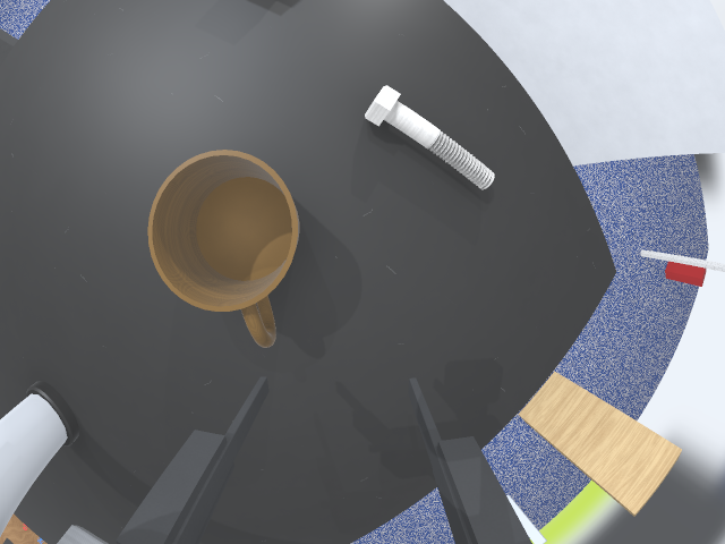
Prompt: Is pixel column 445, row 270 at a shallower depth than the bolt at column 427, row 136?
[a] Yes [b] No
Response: b

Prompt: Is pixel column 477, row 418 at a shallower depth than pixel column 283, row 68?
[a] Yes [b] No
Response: b

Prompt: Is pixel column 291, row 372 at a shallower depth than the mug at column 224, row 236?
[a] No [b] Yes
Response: a

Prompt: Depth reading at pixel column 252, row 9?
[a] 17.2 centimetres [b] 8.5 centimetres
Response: a

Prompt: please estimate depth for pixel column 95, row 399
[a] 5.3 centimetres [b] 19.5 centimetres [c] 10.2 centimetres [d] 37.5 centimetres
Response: b

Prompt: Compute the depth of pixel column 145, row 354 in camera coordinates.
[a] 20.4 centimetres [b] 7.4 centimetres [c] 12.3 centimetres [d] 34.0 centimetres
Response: a

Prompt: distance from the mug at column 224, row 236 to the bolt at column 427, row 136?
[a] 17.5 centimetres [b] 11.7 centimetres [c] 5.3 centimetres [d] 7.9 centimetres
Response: a

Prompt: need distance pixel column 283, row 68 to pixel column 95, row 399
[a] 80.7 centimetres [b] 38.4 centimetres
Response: b

